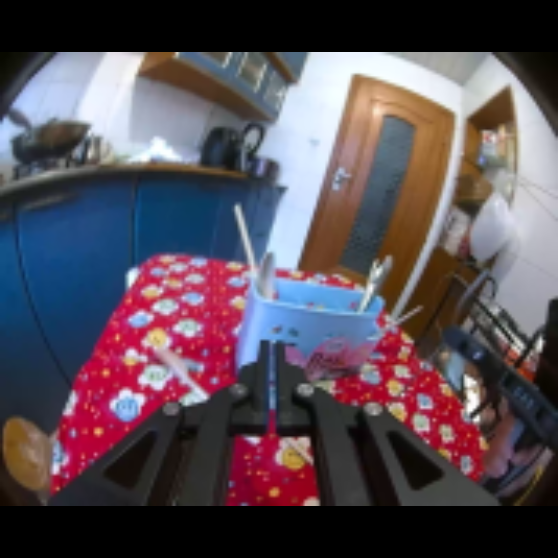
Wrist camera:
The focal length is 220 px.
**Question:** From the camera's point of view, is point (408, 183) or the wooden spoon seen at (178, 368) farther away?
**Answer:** Point (408, 183) is the farther one.

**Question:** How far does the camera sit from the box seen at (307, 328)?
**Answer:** 21.7 cm.

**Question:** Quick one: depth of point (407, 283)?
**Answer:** Roughly 142.9 cm.

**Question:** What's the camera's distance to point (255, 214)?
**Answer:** Estimated at 128.8 cm.

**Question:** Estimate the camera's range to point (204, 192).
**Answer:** Around 77.3 cm.

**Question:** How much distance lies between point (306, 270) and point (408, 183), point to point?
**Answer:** About 105.4 cm apart.

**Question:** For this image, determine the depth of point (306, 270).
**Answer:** It's about 167.5 cm away.

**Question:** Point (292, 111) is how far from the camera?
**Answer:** Close to 124.0 cm.

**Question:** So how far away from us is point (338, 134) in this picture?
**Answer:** Point (338, 134) sits about 119.8 cm away.

